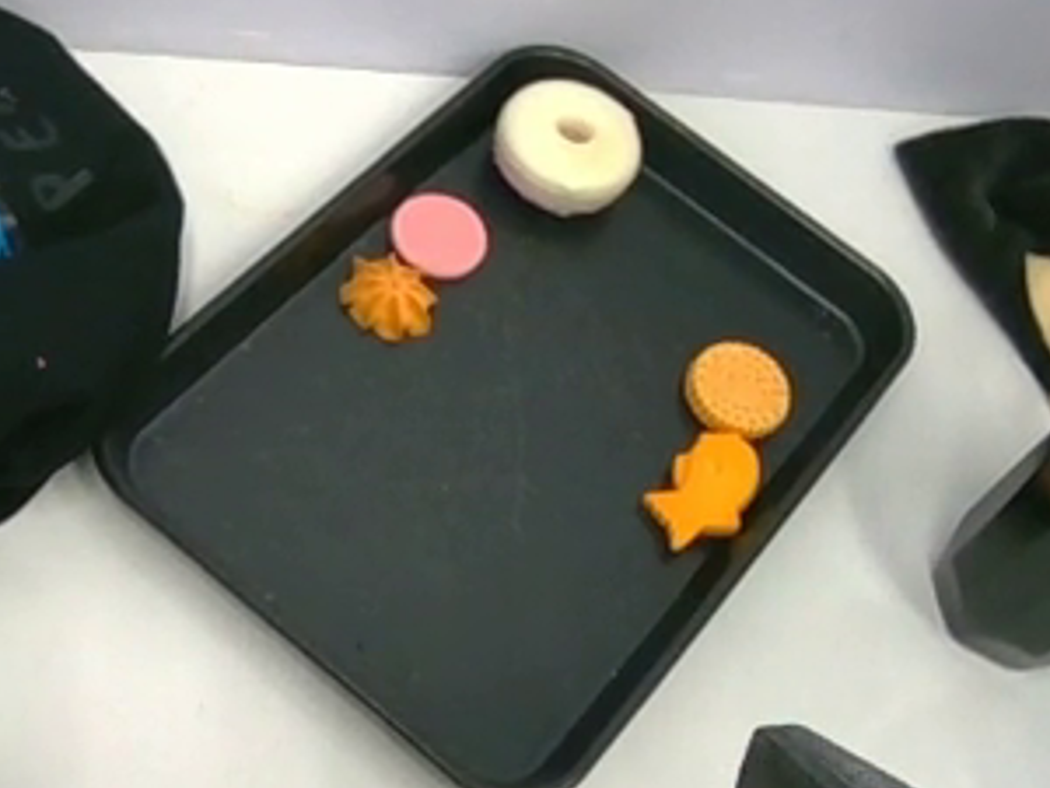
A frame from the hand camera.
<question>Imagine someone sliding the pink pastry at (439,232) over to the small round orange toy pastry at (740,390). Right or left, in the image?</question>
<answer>Right.</answer>
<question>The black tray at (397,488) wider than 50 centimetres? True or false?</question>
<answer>False.</answer>
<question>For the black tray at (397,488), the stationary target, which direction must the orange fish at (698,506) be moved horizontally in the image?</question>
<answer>Left.</answer>
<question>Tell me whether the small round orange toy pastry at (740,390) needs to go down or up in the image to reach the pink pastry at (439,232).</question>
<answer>Up.</answer>
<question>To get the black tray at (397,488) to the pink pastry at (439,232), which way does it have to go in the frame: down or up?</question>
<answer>Up.</answer>
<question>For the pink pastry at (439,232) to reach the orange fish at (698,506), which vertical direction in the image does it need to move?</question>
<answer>Down.</answer>
